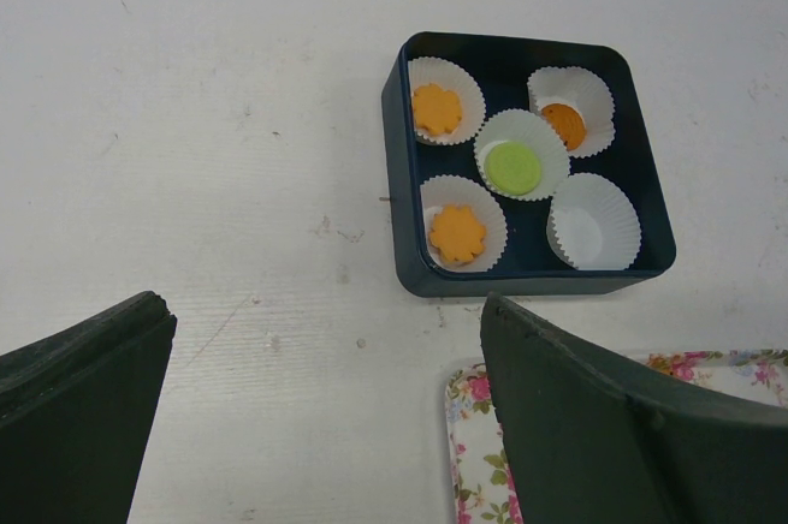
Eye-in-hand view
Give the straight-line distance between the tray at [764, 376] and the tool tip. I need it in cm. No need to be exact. 42 cm
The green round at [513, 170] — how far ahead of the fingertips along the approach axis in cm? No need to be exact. 22 cm
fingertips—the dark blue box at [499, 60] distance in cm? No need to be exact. 34 cm
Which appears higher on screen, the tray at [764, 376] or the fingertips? The fingertips
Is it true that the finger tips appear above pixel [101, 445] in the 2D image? Yes
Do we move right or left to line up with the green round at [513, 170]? Right
